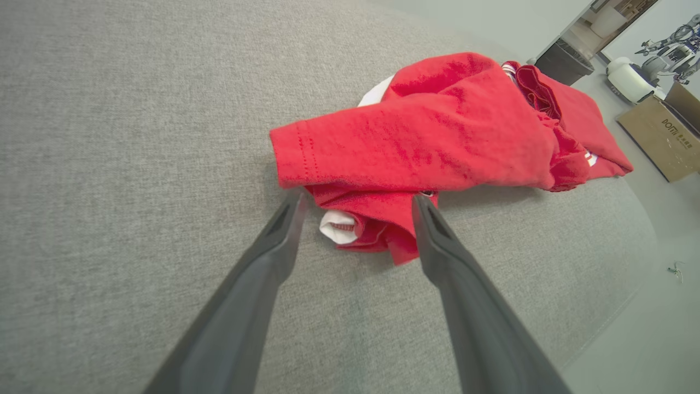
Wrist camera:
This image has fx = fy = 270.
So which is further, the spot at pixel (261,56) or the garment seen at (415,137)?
Between the spot at pixel (261,56) and the garment seen at (415,137), the more distant from the lens is the spot at pixel (261,56).
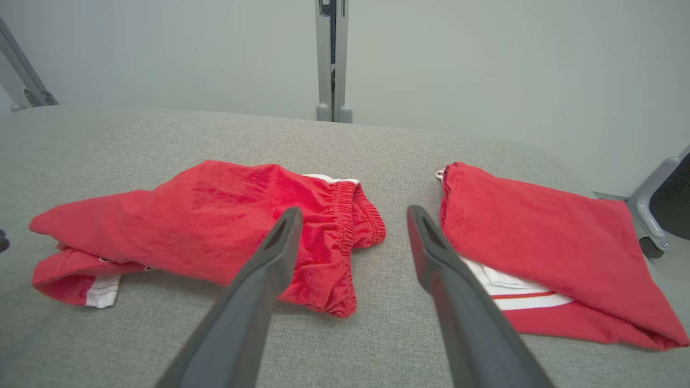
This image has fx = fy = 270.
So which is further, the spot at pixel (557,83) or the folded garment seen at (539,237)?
Between the spot at pixel (557,83) and the folded garment seen at (539,237), the more distant from the lens is the spot at pixel (557,83).
